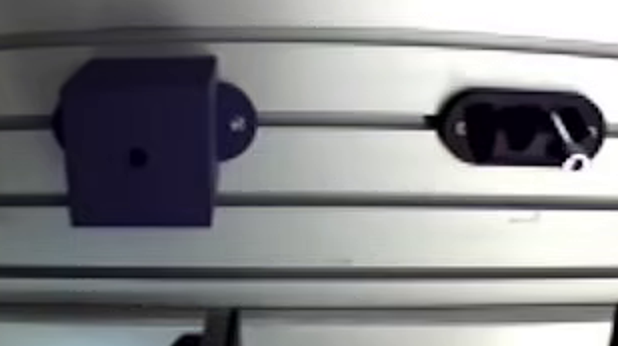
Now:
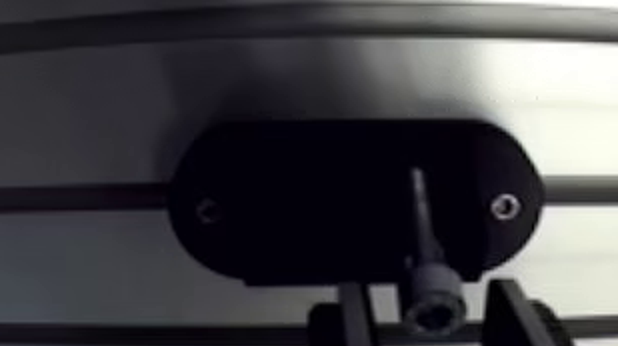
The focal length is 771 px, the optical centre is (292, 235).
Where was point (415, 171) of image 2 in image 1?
[554, 115]
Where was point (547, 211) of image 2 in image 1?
[607, 139]
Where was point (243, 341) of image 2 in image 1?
[456, 205]
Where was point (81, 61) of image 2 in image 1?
[405, 51]
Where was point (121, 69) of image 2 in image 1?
[424, 57]
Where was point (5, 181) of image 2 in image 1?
[351, 109]
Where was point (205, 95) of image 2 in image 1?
[461, 73]
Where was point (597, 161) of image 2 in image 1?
out of view
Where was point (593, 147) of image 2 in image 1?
out of view
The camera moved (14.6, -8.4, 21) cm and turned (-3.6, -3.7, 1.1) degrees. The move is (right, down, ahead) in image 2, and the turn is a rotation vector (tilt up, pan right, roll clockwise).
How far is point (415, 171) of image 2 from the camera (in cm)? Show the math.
Match in image 1: (554, 115)
Lens distortion: too large to triangulate
Depth ≈ 20.1 cm
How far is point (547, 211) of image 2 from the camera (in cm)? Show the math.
Match in image 1: (607, 139)
Lens distortion: too large to triangulate
Depth ≈ 21.9 cm
